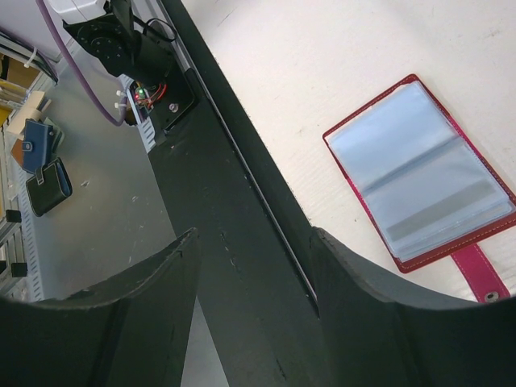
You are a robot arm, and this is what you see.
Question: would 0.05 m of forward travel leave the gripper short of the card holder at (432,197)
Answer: yes

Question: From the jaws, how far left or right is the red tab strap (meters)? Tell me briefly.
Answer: 0.172 m to the right, approximately.

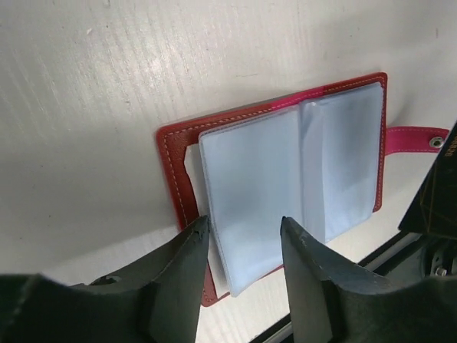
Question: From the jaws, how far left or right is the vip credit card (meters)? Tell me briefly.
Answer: 0.109 m to the right, approximately.

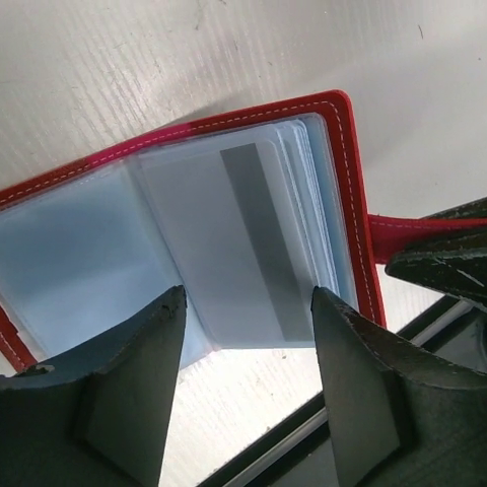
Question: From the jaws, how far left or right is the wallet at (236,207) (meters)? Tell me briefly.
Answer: 0.004 m to the left, approximately.

